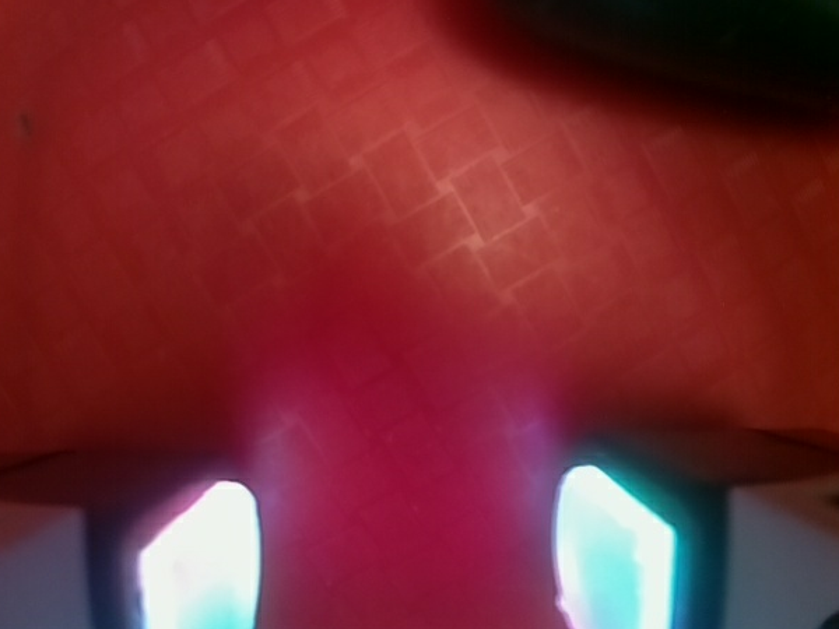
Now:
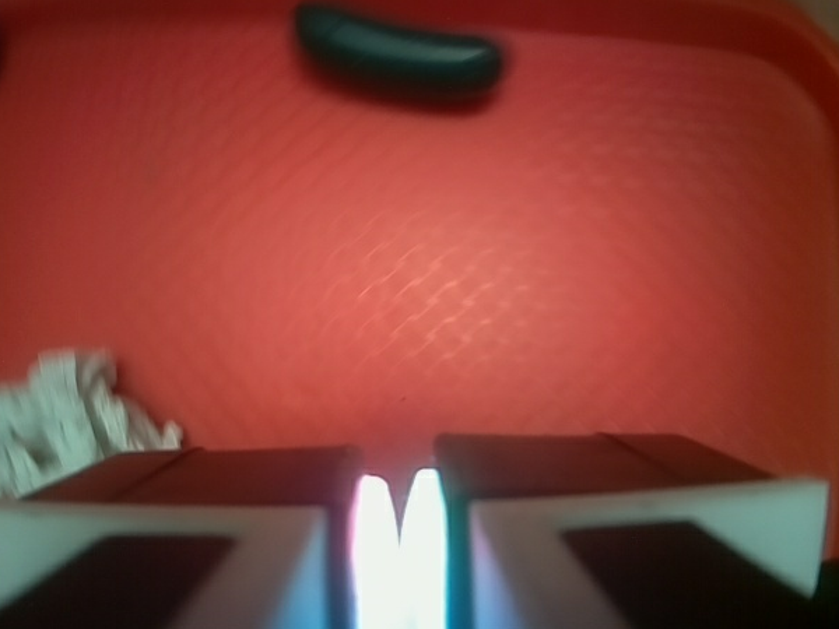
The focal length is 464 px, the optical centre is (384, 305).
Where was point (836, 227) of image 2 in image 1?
out of view
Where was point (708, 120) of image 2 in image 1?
out of view
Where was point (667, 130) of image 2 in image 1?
out of view
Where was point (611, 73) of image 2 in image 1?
out of view
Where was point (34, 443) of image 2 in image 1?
out of view
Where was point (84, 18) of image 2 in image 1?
out of view
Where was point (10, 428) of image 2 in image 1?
out of view
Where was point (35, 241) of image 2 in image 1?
out of view
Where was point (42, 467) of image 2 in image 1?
out of view
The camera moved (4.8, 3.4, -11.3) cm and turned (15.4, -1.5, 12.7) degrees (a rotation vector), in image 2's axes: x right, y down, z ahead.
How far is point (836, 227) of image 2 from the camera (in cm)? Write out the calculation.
In image 1: out of view, so can't triangulate
Depth by eye ≈ 14.9 cm
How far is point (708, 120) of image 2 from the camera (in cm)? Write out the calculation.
In image 1: out of view, so can't triangulate
Depth by eye ≈ 15.6 cm
